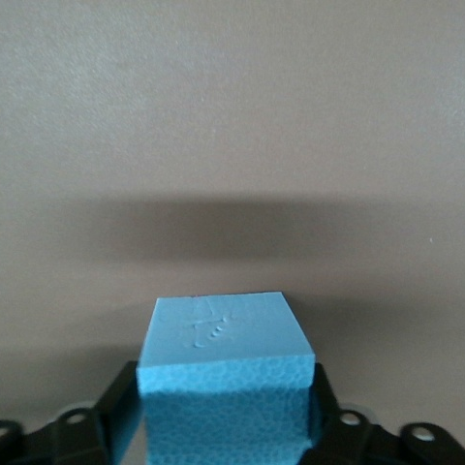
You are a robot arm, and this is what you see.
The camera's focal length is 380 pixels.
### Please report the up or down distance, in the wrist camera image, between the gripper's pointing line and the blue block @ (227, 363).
up: 2.3cm

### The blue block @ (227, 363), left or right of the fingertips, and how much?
right: 0.3cm

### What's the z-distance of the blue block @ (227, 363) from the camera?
12.6cm

